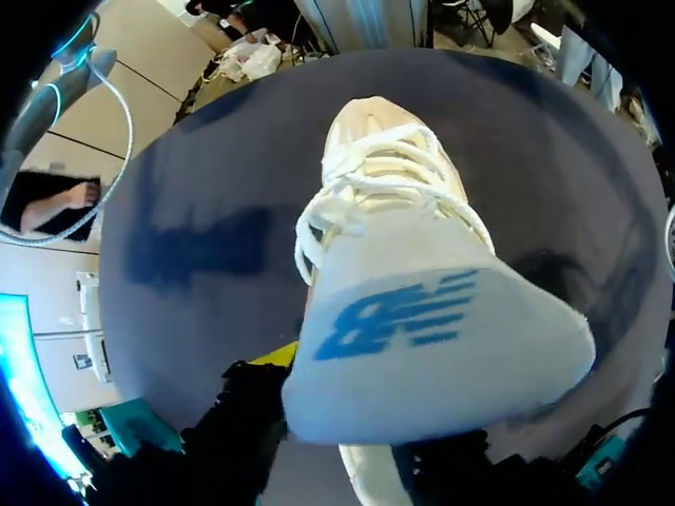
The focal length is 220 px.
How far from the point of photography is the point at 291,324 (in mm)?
200

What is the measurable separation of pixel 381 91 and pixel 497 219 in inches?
7.09

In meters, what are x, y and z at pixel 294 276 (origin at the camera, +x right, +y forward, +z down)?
(-0.038, 0.203, 0.017)

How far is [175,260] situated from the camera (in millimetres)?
260

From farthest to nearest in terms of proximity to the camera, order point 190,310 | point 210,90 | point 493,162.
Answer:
point 210,90 → point 190,310 → point 493,162

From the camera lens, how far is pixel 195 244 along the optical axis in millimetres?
247

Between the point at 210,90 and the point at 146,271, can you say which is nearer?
the point at 146,271

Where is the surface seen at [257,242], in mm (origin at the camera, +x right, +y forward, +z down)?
(-79, 217, -15)

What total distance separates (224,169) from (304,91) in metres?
0.142

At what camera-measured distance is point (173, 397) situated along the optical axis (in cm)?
25.8

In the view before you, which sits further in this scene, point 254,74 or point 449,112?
point 254,74

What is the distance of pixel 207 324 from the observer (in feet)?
0.765

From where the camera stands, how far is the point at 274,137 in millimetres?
223

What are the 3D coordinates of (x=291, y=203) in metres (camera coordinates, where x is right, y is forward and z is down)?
(-0.043, 0.210, -0.052)

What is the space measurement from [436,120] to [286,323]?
248 millimetres

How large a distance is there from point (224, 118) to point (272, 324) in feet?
0.981

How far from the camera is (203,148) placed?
10.35 inches

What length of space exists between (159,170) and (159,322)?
0.278 m

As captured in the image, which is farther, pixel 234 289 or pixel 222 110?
pixel 222 110

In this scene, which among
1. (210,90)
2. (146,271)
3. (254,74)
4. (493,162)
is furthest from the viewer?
(210,90)

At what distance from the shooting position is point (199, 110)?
0.936 ft

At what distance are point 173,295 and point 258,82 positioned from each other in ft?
1.122

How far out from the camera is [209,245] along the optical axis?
0.783 ft
